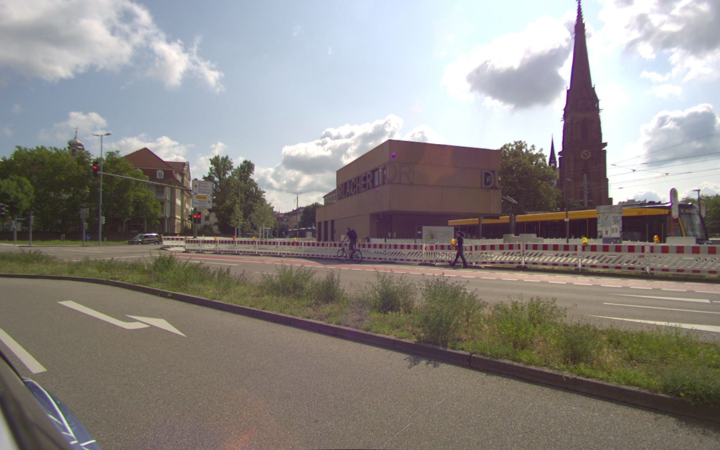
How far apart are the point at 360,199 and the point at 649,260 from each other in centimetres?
1862

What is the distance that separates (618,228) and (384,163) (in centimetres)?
1354

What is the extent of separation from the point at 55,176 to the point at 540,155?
95.4m

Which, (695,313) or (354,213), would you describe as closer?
(695,313)

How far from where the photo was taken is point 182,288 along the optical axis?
944cm

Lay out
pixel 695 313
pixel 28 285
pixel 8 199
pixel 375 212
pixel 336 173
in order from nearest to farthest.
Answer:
pixel 695 313 < pixel 28 285 < pixel 375 212 < pixel 336 173 < pixel 8 199

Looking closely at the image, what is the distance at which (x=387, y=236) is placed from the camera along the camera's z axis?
1126 inches

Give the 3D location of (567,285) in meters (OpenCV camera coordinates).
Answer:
(6.24, 1.75, 10.96)

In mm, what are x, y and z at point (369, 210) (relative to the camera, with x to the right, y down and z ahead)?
(1105, -937, 28240)

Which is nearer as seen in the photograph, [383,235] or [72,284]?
[72,284]

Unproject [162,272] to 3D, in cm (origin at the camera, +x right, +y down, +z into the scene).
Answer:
(-603, 148, 1179)

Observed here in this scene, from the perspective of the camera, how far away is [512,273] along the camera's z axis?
14309 millimetres

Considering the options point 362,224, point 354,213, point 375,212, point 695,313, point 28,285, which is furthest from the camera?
point 354,213

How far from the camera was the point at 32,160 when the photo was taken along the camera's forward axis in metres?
74.3

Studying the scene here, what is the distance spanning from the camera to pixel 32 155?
7504 cm

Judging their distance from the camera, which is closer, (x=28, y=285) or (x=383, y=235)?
(x=28, y=285)

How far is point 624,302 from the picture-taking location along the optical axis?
27.0 ft

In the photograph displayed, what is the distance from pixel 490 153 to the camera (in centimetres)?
2747

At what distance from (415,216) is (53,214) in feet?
263

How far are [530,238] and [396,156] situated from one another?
10210 millimetres

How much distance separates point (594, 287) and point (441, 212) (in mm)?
15844

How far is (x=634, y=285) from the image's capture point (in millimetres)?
10772

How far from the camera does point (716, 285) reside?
1051cm
